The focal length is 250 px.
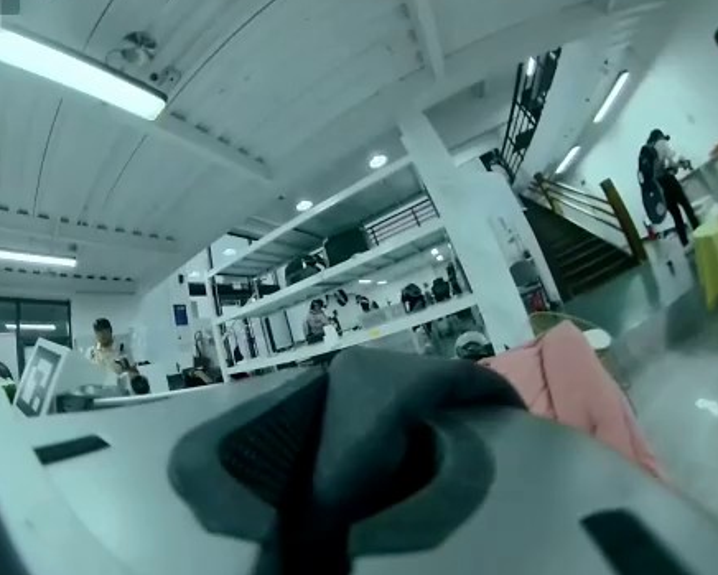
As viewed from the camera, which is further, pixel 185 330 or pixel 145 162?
pixel 185 330

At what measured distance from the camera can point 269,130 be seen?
1848 millimetres

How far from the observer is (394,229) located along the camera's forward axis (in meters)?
6.381

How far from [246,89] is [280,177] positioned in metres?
0.995

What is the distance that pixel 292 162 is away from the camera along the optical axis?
7.344 ft

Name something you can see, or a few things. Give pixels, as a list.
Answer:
- dark grey strap [364, 420]

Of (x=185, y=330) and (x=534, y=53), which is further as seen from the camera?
(x=185, y=330)

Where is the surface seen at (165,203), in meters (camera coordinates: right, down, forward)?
(-2.145, -0.859, 2.180)

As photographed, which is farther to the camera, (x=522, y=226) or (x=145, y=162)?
(x=522, y=226)

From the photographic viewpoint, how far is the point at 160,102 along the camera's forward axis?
2.983 feet

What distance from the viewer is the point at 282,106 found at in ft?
5.367

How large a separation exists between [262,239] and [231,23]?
1.459 metres

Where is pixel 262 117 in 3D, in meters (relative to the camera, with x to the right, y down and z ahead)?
(-0.805, -1.401, 1.675)

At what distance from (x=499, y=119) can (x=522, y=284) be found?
5.158 m

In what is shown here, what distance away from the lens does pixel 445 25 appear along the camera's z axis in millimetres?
1246

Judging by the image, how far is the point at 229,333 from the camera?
5.553m

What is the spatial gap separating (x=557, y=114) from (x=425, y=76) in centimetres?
290.3

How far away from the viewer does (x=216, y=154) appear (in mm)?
1670
